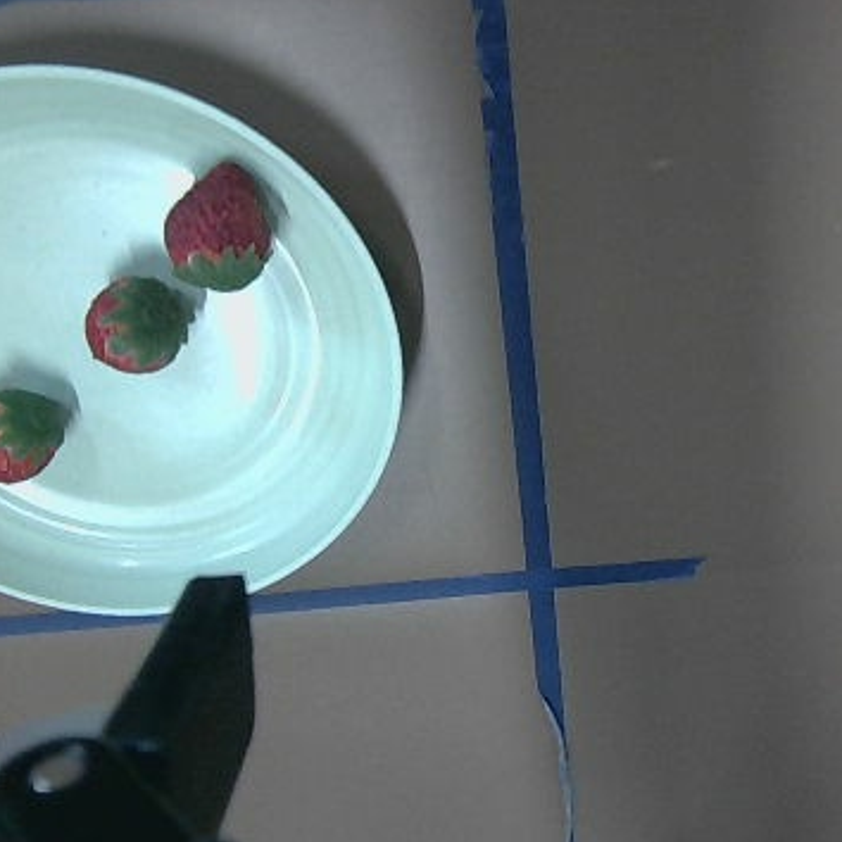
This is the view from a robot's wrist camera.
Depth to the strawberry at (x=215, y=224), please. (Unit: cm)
32.4 centimeters
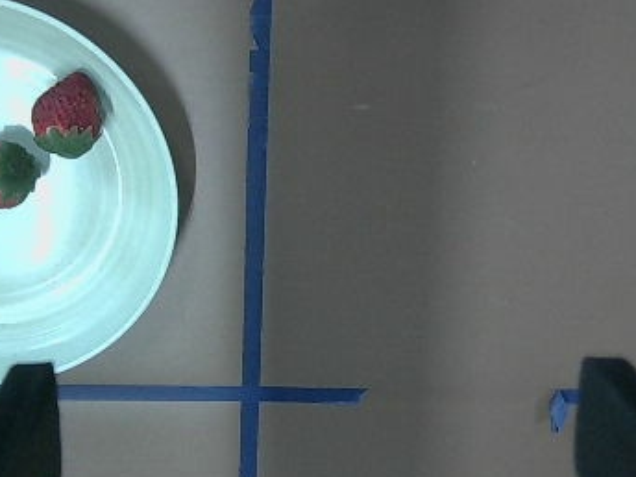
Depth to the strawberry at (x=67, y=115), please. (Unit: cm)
38.2 centimeters
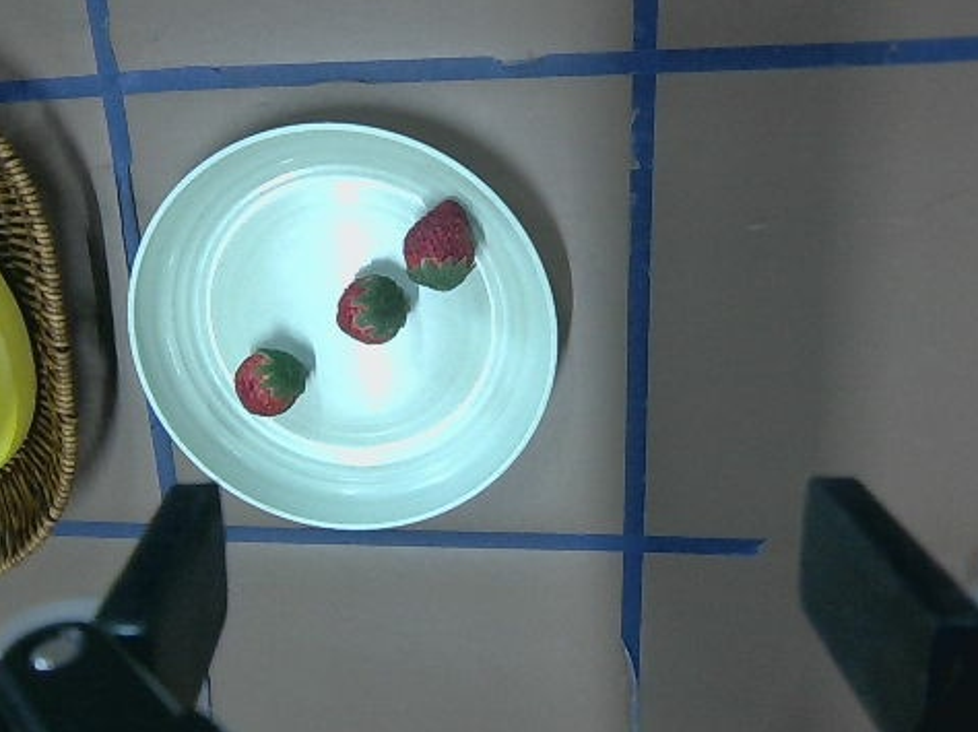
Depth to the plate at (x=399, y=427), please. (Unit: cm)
47.0 centimeters
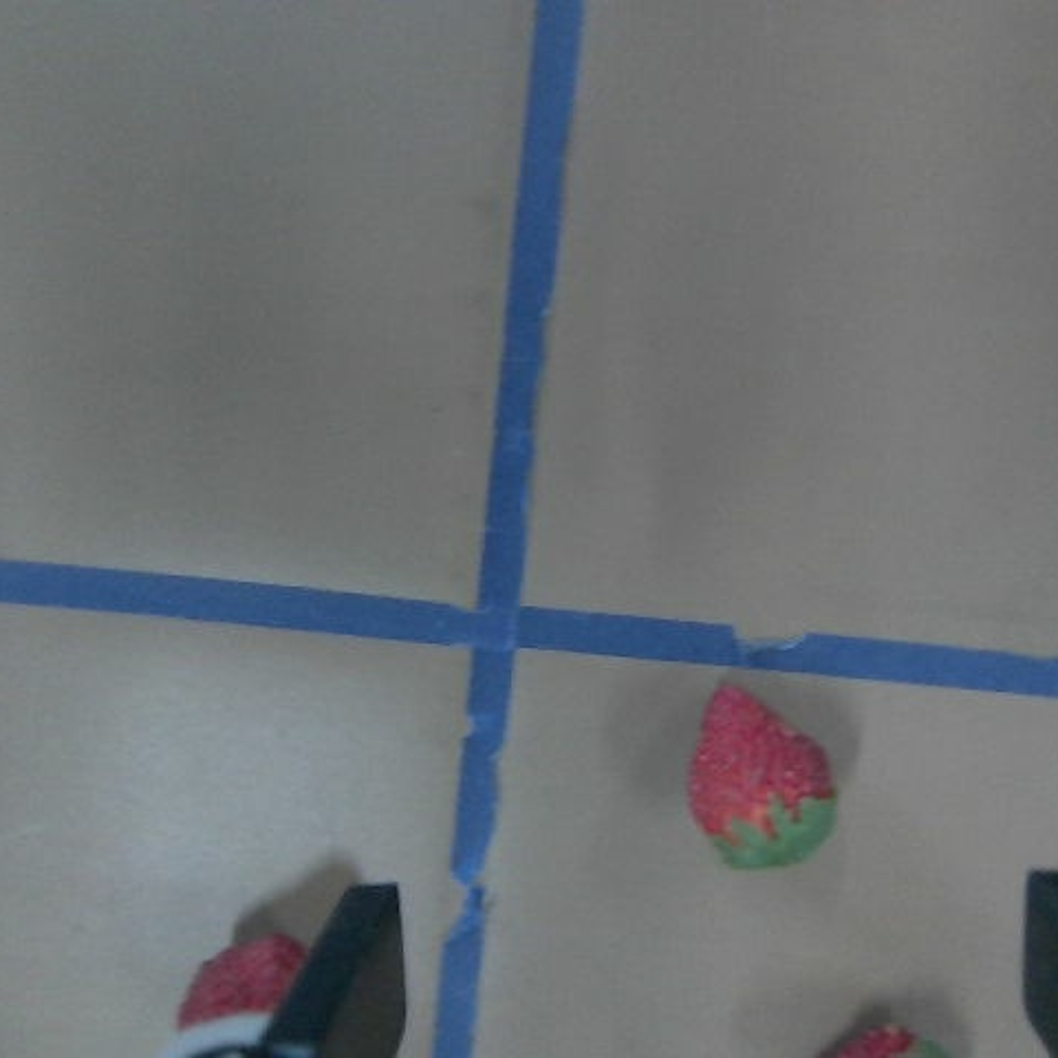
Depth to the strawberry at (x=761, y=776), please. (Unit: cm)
21.0 centimeters
